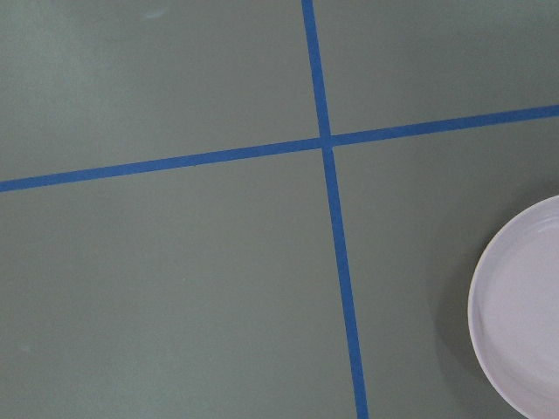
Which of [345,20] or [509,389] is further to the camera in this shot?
[345,20]

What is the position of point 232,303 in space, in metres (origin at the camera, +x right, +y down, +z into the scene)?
(-0.043, 0.084, 0.370)

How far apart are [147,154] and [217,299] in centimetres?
15.1

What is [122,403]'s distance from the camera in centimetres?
37.5

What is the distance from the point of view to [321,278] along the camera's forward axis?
1.200ft

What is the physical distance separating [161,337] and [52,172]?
18.7cm

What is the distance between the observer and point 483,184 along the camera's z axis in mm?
358

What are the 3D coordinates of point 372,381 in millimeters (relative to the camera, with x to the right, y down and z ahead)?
(83, 151, 361)

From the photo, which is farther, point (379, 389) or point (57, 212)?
point (57, 212)

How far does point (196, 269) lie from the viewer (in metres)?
0.37

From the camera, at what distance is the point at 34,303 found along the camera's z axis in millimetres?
383

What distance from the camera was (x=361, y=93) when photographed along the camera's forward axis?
36.8 centimetres

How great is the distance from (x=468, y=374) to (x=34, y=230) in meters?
0.42

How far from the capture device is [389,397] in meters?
0.36

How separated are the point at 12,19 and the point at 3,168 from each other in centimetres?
14.6

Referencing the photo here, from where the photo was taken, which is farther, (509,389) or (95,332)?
(95,332)

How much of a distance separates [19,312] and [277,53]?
34.5 cm

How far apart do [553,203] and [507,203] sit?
3.4cm

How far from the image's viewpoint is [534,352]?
0.34 metres

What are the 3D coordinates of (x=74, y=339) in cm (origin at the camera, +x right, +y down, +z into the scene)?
(-19.2, 12.0, 38.0)

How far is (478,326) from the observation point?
0.34 meters
